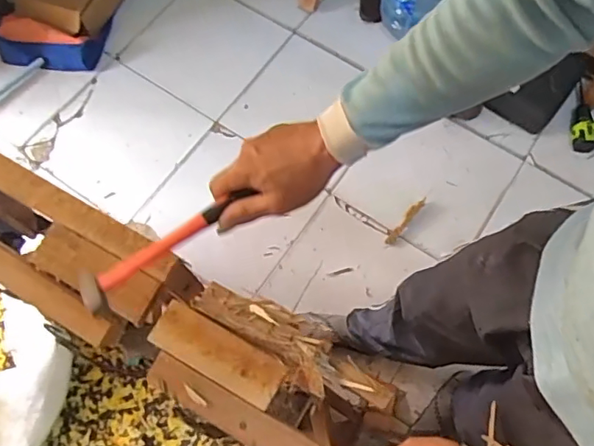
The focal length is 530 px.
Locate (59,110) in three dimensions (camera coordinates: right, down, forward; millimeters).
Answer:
(-657, -309, 1454)

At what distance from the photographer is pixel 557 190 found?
1436mm

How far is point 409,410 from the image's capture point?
1.215m

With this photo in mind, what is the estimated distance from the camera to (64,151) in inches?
55.30

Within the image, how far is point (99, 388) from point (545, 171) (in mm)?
1242

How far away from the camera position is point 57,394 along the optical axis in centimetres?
102.8

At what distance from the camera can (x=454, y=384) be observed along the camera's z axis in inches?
45.42

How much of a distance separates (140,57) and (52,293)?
110.0cm

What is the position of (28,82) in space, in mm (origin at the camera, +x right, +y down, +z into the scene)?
(-744, -389, 1458)

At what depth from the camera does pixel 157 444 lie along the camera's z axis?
1028 mm

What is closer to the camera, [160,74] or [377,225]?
[377,225]

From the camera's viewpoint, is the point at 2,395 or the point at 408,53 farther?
the point at 2,395

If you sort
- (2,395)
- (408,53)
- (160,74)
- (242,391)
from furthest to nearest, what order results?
(160,74), (2,395), (242,391), (408,53)

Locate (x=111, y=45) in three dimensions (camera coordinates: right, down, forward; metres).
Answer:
(-0.527, -0.504, 1.498)

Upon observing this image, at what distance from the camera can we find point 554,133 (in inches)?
57.22

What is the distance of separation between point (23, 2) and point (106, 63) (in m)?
0.246

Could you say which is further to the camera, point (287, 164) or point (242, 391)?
point (242, 391)

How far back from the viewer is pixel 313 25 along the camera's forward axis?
1600 mm

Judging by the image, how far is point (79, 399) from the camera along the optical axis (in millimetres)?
1044

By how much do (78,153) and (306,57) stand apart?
27.40 inches

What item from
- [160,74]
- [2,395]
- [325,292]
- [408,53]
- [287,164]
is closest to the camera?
[408,53]

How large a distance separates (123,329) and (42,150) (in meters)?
0.999

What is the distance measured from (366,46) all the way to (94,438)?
1.235 meters
